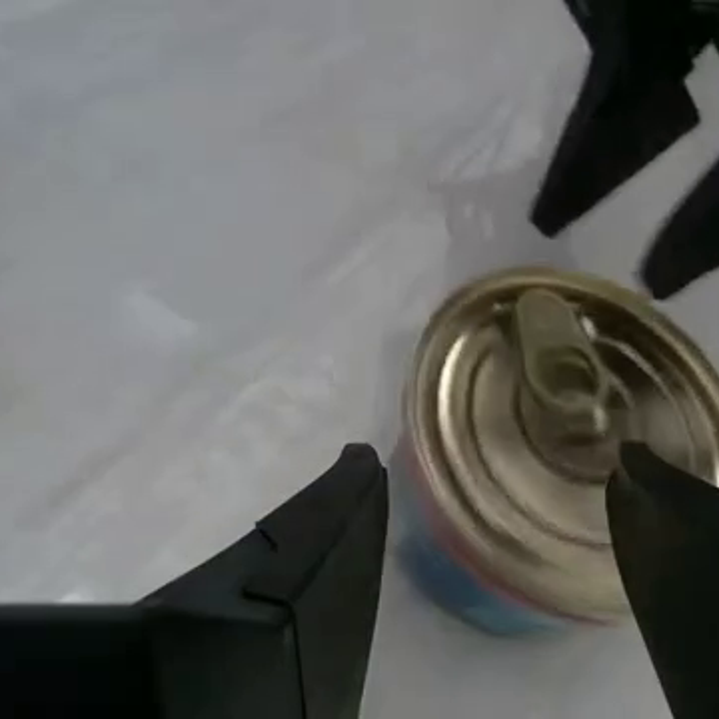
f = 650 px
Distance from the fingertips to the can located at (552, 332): 48 mm.
